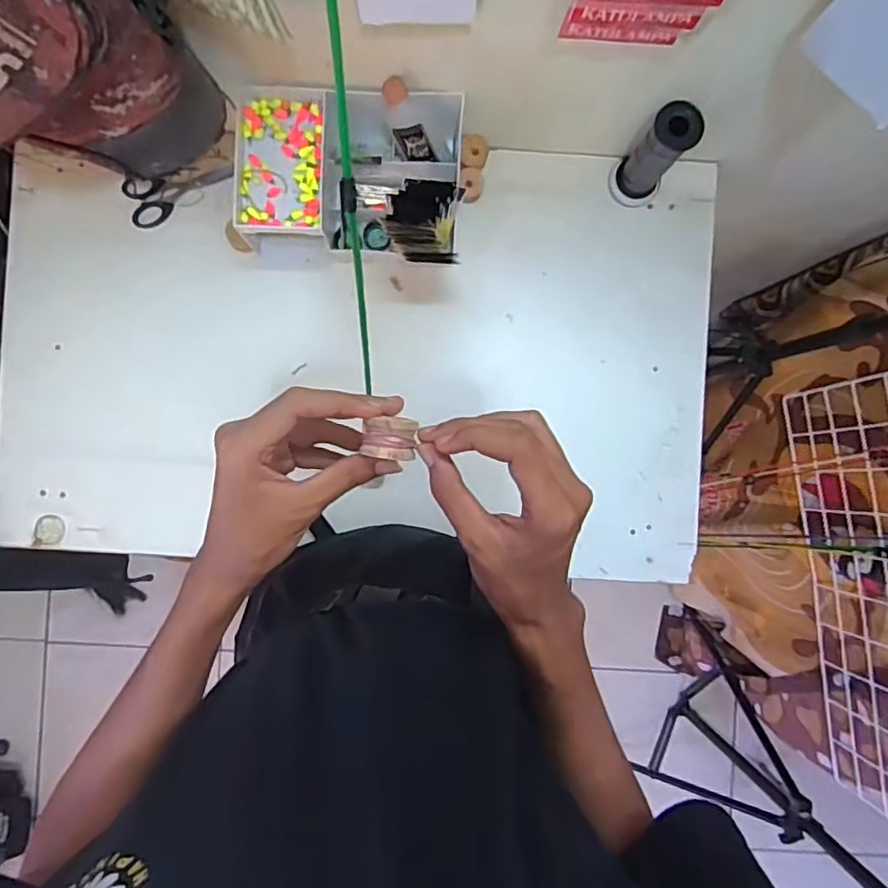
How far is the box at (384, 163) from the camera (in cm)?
66.5
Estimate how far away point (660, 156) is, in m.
0.649
